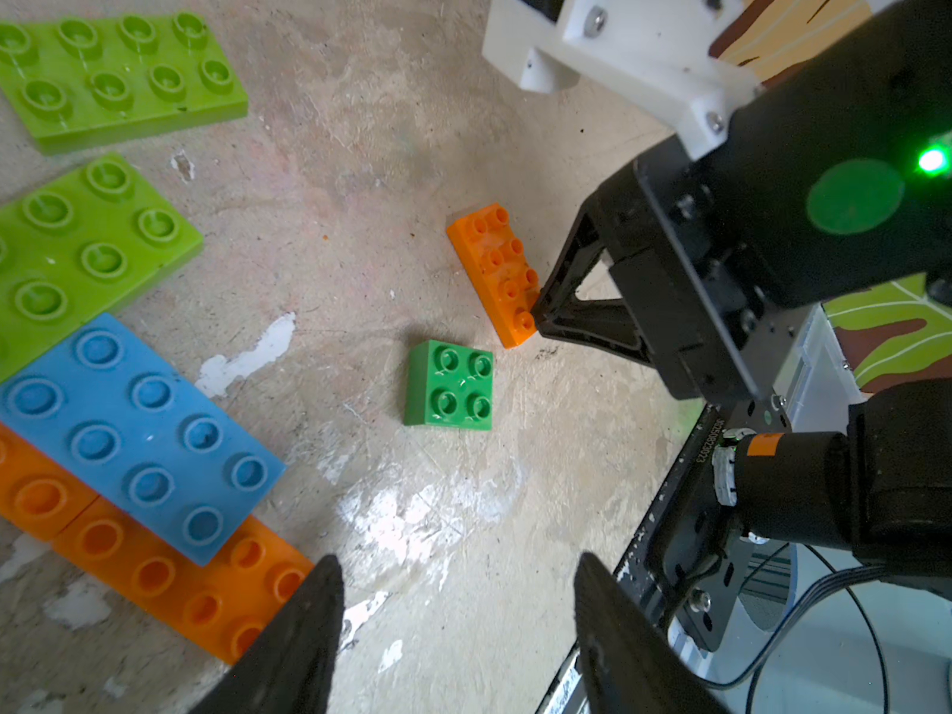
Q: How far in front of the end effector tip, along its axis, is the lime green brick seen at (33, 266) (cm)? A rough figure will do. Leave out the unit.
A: 4
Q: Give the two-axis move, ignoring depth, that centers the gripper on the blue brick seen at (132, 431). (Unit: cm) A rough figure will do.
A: 9 to the left, 2 up
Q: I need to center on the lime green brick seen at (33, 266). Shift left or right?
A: left
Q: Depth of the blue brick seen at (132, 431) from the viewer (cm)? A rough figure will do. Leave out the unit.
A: 11
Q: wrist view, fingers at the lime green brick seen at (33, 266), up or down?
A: up
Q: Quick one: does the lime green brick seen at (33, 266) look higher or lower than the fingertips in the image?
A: higher
